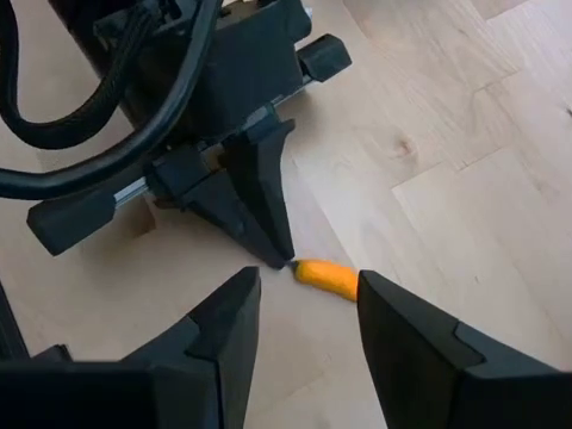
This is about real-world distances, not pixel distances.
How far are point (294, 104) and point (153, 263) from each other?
0.138 metres

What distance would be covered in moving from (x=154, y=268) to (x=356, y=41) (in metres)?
0.209

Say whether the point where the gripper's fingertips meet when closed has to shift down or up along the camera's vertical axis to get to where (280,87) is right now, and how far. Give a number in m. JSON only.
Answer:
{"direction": "up", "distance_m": 0.072}

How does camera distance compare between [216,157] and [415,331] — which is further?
[216,157]

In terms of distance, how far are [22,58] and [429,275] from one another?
29.7 centimetres

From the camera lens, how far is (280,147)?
214 mm

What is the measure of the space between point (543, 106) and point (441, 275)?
153 millimetres

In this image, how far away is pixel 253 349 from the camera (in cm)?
9.2

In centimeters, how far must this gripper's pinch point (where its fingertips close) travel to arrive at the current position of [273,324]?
12.5

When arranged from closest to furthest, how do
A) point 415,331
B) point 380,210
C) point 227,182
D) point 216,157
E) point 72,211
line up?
point 415,331, point 72,211, point 227,182, point 216,157, point 380,210

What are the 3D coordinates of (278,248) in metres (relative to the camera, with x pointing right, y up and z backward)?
(-0.005, -0.020, -0.228)

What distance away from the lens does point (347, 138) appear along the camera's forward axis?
10.23 inches

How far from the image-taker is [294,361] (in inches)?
8.71

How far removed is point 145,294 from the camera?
220 mm

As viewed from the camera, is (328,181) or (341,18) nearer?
(328,181)

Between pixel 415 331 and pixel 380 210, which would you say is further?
pixel 380 210

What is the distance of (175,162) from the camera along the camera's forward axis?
0.599 ft

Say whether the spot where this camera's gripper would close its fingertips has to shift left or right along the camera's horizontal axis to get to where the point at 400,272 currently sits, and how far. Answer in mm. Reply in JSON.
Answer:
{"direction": "right", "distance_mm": 63}

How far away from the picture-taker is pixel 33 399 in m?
0.035

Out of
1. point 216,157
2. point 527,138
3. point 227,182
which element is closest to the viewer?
point 227,182

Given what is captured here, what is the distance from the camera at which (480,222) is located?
256mm

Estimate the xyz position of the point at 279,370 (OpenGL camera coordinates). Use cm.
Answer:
(-0.4, -8.8, -21.9)

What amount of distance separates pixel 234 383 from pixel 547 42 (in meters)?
0.351

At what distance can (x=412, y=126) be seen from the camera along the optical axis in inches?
10.55

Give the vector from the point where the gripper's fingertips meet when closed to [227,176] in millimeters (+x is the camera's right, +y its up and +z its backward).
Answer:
(-38, 39, -90)

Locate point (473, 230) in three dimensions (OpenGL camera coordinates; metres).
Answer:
(0.122, -0.011, -0.254)

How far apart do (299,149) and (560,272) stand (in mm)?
188
